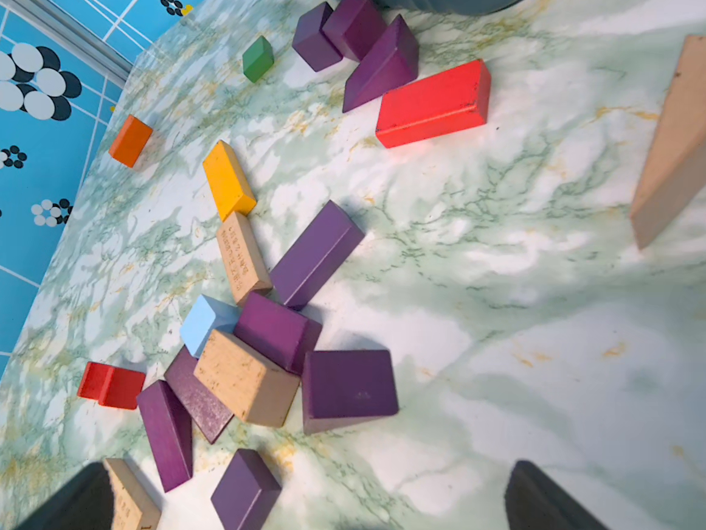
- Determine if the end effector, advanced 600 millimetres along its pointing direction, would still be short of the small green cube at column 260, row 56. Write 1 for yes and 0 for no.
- 0
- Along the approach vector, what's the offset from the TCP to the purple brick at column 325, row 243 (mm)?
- 151 millimetres
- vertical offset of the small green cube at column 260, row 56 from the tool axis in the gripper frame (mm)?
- up 71 millimetres
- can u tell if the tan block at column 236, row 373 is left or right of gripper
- left
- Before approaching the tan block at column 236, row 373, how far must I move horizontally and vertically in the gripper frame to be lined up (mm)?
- left 35 millimetres, then down 67 millimetres
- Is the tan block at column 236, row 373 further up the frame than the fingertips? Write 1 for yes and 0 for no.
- 1
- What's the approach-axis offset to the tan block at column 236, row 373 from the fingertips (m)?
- 0.110 metres
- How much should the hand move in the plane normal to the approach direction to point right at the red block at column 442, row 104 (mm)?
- right 74 millimetres, then up 57 millimetres
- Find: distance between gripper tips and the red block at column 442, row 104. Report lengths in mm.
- 188 millimetres
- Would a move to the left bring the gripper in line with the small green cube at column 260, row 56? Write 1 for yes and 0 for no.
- 1
